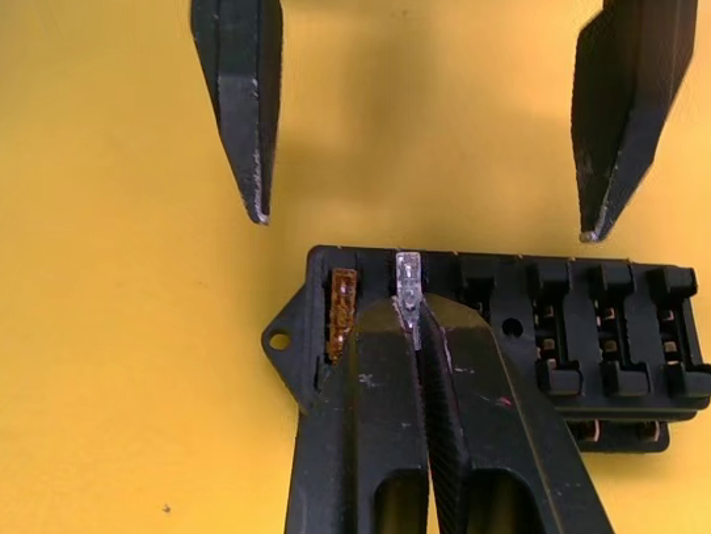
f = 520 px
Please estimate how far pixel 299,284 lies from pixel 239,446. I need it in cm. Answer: 4.4
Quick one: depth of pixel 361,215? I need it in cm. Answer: 14.9
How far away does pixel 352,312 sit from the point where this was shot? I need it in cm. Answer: 11.8
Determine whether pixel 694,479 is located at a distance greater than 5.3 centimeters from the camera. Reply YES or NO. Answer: YES
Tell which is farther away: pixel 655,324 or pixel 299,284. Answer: pixel 299,284
